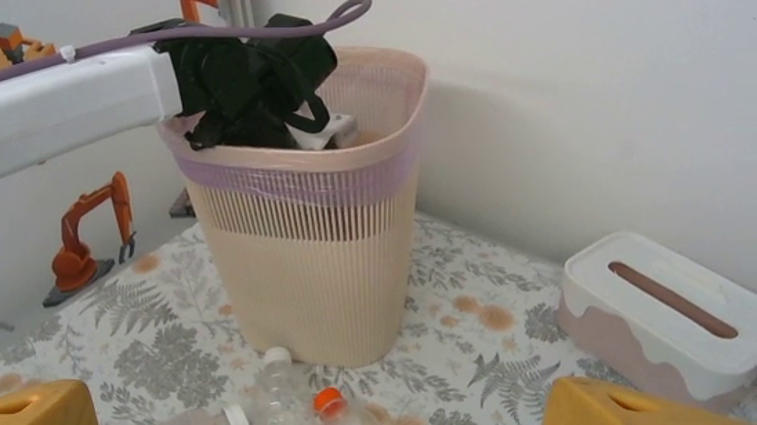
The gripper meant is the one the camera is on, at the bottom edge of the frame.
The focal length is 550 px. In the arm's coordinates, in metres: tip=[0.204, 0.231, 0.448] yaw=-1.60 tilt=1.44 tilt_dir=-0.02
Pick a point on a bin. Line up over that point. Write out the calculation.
Bin: pixel (307, 229)
Spot straight below the gripper: below the image
Gap right in the image ≈ -0.031 m
Gap up in the image ≈ 0.349 m
Image right, in the arm's axes = (cos(yaw), sin(yaw)) = (cos(-1.60), sin(-1.60)) = (-0.029, -1.000)
Image up, in the arm's axes = (-sin(yaw), cos(yaw)) = (1.000, -0.029)
Move = gap right × image right + gap up × image up = -0.031 × (-0.029, -1.000) + 0.349 × (1.000, -0.029) = (0.350, 0.021) m
Target = tip + move = (0.204, 0.231) + (0.350, 0.021) = (0.554, 0.252) m
Length of the move = √(0.350² + 0.021²) = 0.351 m
Lined up before the move (within 0.02 m)? 0.351 ≥ 0.02, so no
